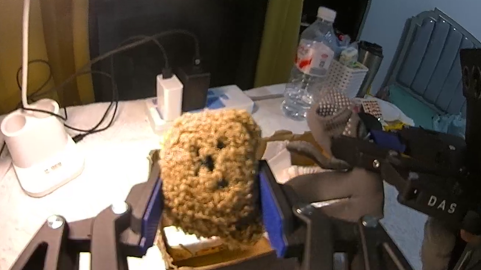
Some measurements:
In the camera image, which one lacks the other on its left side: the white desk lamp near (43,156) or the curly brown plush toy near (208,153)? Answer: the white desk lamp
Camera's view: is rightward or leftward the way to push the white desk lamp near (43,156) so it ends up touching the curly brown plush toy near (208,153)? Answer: rightward
